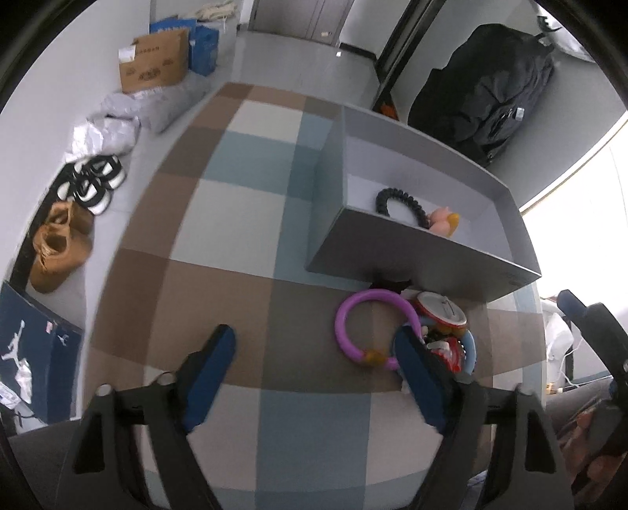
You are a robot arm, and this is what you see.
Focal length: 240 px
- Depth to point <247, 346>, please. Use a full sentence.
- The distance between the lens and point <247, 346> is 4.7 inches.
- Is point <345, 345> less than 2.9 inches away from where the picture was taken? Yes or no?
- No.
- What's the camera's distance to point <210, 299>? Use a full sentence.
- Measured from the camera, point <210, 299> is 4.8 inches away.
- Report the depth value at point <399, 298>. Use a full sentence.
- The estimated depth of point <399, 298> from the camera is 5.6 inches.
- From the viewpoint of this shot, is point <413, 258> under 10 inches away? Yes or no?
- Yes.
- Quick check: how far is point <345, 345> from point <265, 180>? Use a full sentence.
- distance from point <345, 345> to point <265, 180> is roughly 4.9 inches
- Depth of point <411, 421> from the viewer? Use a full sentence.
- The distance between the lens and point <411, 421> is 4.8 inches.
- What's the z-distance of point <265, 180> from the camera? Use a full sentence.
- The range from the camera to point <265, 180> is 6.5 inches.
